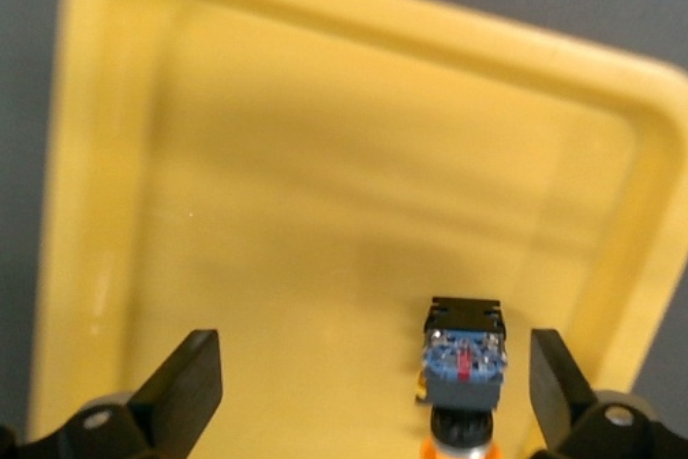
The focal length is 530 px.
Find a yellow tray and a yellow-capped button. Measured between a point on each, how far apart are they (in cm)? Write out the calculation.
Yellow tray: pixel (302, 187), depth ≈ 24.8 cm
Yellow-capped button: pixel (464, 372), depth ≈ 22.6 cm
Offset in the image plane ≈ 10.7 cm
Depth offset = 24.8 − 22.6 = 2.2 cm
Total distance = √(offset in the image plane² + depth offset²) = √(10.7² + 2.2²) = 10.9 cm
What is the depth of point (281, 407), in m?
0.278
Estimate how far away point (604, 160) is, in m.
0.227
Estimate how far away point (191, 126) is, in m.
0.248
